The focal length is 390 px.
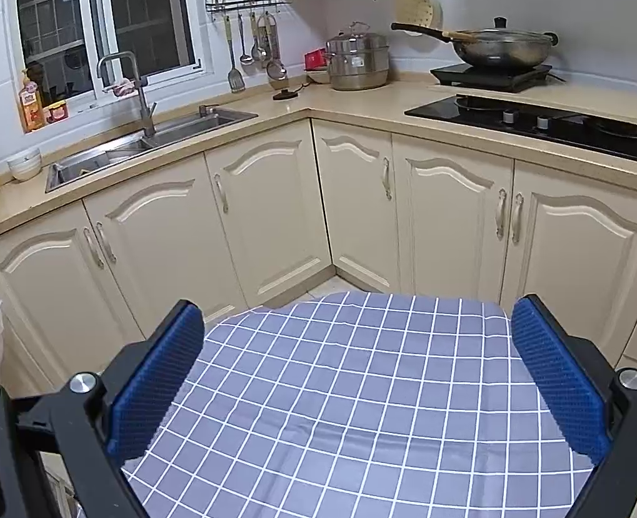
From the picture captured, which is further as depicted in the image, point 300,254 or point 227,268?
point 300,254

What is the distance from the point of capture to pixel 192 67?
1.573m

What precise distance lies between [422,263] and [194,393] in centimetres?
93.1

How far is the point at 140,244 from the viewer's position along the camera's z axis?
3.757ft

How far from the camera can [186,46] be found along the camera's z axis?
1.526 metres

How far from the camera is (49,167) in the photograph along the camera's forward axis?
1244 mm

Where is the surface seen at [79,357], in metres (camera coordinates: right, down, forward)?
(-0.836, 0.376, 1.138)

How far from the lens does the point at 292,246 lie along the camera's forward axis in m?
1.531

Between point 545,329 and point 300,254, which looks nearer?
point 545,329

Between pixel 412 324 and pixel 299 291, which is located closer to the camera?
pixel 412 324

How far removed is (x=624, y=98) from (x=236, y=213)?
129.8 centimetres

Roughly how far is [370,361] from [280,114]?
1047 mm

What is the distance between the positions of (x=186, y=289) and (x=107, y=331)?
1.091ft

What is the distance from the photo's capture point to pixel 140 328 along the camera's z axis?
4.109 ft

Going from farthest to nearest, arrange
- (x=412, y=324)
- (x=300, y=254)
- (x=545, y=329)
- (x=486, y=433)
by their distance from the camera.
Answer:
1. (x=300, y=254)
2. (x=412, y=324)
3. (x=486, y=433)
4. (x=545, y=329)

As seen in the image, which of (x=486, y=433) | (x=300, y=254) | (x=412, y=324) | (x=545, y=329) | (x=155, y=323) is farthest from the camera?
(x=300, y=254)

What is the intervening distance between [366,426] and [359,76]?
143.2cm

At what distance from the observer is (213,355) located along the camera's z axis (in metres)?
0.504

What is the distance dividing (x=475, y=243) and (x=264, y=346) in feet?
2.369

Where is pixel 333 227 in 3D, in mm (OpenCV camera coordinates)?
(60, -128, 1556)

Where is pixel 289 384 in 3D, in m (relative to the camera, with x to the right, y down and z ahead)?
(-0.037, 0.152, 0.449)

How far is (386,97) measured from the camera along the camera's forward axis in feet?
4.261

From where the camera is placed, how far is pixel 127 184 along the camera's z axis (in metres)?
1.054
